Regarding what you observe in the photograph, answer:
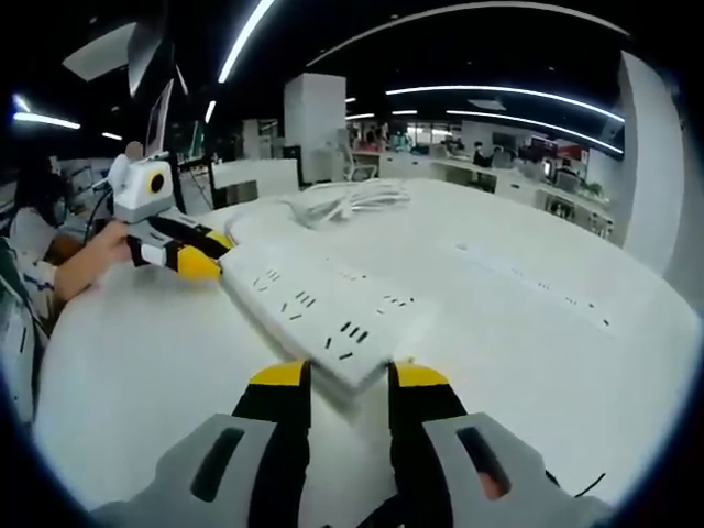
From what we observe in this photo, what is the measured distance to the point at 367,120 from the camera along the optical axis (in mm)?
4426

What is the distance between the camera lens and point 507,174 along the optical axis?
180.7 centimetres

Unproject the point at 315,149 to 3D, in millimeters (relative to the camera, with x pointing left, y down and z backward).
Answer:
(641, -2119, -3889)

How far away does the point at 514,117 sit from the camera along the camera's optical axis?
3.04 metres

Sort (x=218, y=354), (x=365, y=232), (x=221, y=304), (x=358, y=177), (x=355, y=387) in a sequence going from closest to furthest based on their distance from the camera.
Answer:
(x=355, y=387) < (x=218, y=354) < (x=221, y=304) < (x=365, y=232) < (x=358, y=177)

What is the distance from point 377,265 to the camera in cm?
24.9

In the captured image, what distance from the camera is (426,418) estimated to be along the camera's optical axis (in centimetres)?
6.3

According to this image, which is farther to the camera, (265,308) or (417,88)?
(417,88)

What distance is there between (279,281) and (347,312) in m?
0.07

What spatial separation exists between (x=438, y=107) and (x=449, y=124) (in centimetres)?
47.1

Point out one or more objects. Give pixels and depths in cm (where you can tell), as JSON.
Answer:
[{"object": "cable", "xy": [348, 200]}, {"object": "power strip", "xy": [320, 314], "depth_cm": 15.3}]

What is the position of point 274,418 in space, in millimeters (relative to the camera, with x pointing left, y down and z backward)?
(25, 50, -61)

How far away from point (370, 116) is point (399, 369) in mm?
5450

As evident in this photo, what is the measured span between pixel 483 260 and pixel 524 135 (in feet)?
16.11

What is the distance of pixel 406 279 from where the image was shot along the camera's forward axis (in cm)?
22.3

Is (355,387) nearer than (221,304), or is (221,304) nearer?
(355,387)

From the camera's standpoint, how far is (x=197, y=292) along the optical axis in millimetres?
206

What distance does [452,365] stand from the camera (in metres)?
0.13
